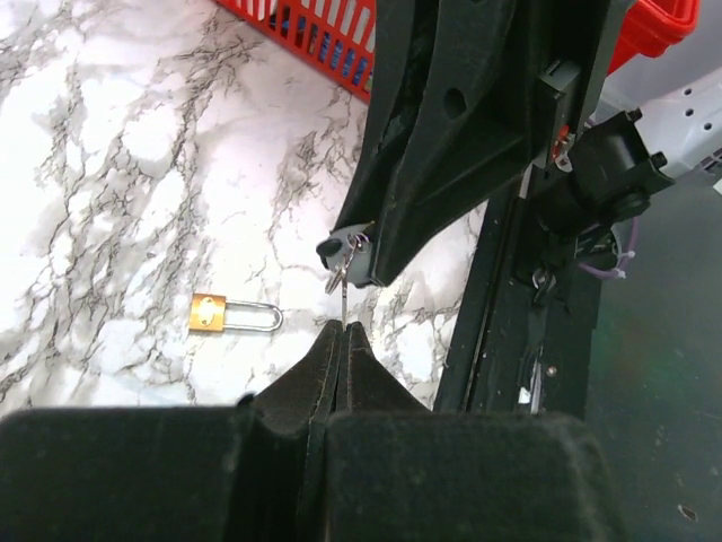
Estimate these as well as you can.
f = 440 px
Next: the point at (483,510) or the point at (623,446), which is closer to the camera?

the point at (483,510)

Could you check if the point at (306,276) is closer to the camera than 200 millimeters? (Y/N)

N

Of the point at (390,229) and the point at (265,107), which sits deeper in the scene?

the point at (265,107)

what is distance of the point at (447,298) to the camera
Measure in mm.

442 millimeters

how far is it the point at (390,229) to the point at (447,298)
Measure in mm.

286 millimeters

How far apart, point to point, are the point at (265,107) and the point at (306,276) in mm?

186 millimeters

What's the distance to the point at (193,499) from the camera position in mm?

30 millimeters

